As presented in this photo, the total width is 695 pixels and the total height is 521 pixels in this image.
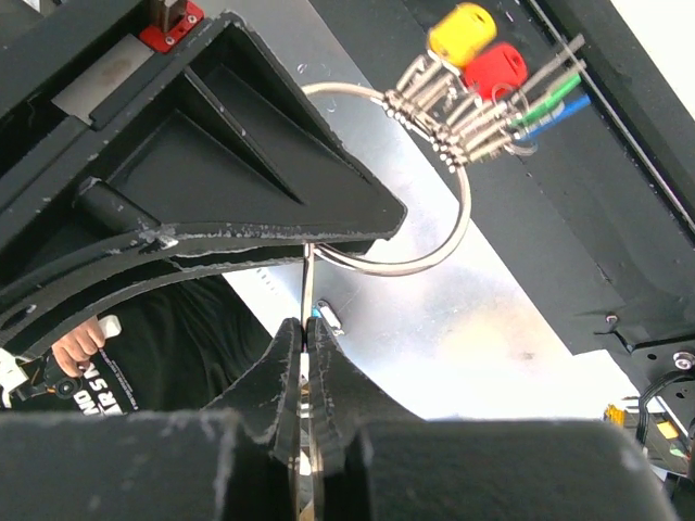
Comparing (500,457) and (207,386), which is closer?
(500,457)

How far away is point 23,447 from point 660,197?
384mm

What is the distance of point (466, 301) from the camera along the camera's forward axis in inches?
18.95

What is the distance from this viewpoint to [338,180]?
0.487 ft

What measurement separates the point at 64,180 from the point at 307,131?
0.073 meters

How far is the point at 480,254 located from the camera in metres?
0.439

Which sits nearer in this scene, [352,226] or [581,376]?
[352,226]

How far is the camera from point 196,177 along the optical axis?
128 millimetres

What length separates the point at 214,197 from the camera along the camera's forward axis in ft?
0.424

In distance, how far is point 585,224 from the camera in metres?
0.368

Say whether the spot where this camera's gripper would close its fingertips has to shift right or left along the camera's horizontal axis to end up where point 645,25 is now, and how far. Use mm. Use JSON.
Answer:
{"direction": "right", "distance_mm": 182}

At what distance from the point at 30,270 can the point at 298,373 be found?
2.56 inches

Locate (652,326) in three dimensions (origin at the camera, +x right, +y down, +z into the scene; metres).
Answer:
(0.234, 0.051, 0.379)

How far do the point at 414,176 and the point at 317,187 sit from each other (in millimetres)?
301

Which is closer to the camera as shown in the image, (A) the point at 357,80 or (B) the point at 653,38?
(B) the point at 653,38

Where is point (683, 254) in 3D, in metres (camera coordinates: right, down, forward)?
(0.231, -0.004, 0.340)

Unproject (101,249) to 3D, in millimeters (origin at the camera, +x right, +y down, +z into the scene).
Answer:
(-56, -3, 103)

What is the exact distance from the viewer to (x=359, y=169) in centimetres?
15.1

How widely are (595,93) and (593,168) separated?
0.052 metres

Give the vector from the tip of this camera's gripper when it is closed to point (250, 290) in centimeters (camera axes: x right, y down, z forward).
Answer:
(-14.3, 2.9, 59.2)

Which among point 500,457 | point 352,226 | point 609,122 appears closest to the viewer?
point 500,457

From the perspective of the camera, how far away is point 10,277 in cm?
9.7

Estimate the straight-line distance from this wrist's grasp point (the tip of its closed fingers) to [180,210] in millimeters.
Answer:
52

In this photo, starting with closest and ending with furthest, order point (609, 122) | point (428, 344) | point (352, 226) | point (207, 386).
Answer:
point (352, 226)
point (609, 122)
point (428, 344)
point (207, 386)

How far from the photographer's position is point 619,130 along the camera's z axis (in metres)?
0.323

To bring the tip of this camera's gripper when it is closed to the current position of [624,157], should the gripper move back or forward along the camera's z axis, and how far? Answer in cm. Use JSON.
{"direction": "forward", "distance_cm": 18.0}

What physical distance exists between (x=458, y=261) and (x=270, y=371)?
0.385 m
